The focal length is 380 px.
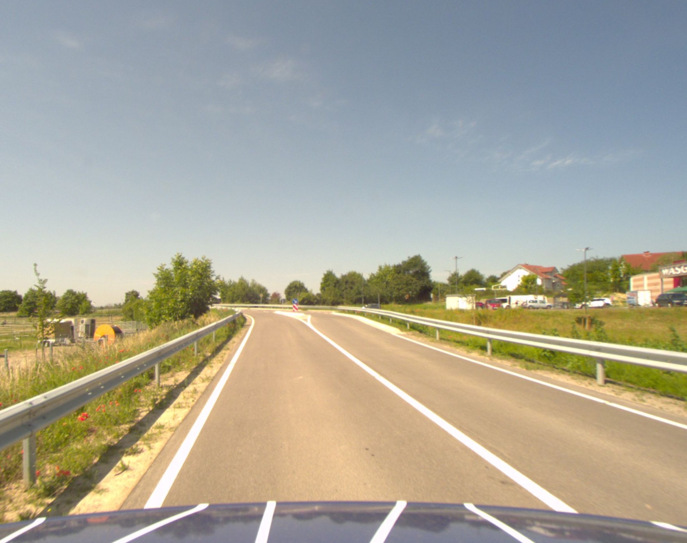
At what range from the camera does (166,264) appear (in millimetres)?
21912

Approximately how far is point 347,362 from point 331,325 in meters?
13.6

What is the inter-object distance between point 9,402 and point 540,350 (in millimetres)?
10603

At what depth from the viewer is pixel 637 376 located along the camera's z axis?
831cm

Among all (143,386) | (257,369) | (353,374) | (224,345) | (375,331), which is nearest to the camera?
(143,386)

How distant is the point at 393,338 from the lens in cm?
1662

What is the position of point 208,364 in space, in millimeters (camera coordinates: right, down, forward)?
(-3652, 2468, 9617)

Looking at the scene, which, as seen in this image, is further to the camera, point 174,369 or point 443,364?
point 443,364

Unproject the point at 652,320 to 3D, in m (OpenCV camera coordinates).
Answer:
(29.63, 5.10, 44.19)

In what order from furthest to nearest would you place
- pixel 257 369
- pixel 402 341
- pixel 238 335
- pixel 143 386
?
pixel 238 335, pixel 402 341, pixel 257 369, pixel 143 386

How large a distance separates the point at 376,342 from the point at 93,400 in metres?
12.0

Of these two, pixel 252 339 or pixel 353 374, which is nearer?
pixel 353 374

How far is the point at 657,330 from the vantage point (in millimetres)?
42370

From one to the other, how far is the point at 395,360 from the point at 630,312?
4473 centimetres

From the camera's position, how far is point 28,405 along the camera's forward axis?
5375mm

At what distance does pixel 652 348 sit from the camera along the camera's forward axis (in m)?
31.3

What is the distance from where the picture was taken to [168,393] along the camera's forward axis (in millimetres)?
6649

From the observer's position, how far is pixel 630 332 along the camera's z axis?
42134 mm

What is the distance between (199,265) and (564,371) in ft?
60.8

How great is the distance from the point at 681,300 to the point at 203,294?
49248 mm

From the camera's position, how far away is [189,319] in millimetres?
20039

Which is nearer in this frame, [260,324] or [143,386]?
[143,386]

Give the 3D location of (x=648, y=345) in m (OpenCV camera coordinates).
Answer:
(22.68, 5.91, 34.06)
